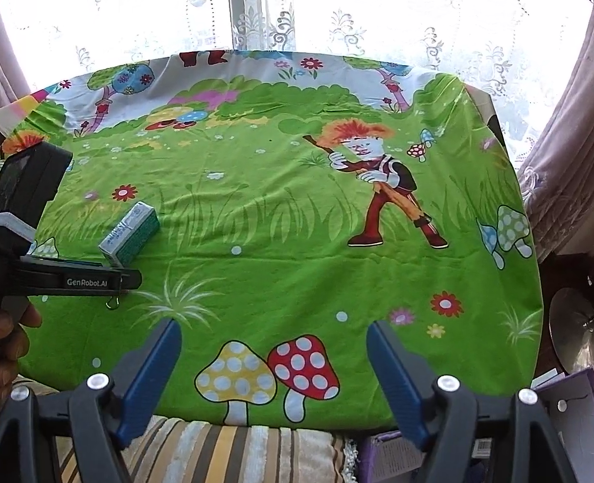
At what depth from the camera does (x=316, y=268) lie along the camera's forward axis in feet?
0.94

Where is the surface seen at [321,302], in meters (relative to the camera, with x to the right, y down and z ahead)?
(0.022, 0.054, 0.265)

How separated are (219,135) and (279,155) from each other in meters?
0.11

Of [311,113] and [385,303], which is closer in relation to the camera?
[385,303]

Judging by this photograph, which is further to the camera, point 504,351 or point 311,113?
point 311,113

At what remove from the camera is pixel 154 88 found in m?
0.52

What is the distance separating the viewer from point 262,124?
0.45 metres

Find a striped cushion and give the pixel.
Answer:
(230, 474)

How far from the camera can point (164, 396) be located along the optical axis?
8.06 inches

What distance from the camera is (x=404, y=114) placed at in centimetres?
47.4

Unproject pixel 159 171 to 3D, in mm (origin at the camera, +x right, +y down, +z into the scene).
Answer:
(-188, -97, 375)

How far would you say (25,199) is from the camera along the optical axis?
12.5 centimetres

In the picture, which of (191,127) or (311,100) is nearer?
(191,127)

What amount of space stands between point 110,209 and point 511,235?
487 millimetres

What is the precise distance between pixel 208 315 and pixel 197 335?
0.02 metres

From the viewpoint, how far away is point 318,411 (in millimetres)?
206

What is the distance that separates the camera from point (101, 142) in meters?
0.43

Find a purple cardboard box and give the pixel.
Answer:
(572, 406)

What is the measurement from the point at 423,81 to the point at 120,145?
0.54 meters
